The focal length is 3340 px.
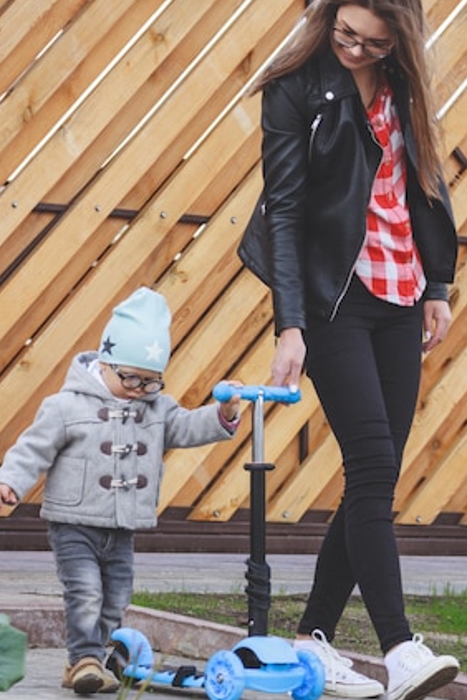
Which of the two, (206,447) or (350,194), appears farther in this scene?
(206,447)

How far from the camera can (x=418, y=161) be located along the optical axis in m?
9.25

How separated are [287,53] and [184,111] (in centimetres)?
816

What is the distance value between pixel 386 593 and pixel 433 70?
5.04ft

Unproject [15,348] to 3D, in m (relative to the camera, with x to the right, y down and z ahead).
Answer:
(-1.09, -0.01, 16.72)

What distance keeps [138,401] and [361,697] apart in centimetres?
103

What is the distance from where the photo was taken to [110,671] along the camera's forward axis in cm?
921

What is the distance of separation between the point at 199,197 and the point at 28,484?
8.78 metres

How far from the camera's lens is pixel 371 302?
9.13 meters

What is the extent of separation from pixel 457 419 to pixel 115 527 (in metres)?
9.99

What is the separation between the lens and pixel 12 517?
16.9 meters

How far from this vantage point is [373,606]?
8.83m

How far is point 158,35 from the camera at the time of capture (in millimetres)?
17166

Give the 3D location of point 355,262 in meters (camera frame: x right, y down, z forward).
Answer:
(0.33, -0.24, 9.03)

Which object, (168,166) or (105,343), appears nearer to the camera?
(105,343)

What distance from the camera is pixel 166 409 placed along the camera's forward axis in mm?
9449

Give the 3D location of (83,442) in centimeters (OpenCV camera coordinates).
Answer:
(-41, 25, 913)

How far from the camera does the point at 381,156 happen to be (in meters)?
9.21

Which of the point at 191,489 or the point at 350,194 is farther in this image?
the point at 191,489

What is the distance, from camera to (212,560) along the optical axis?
1700 cm

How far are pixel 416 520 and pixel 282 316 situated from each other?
32.6 feet
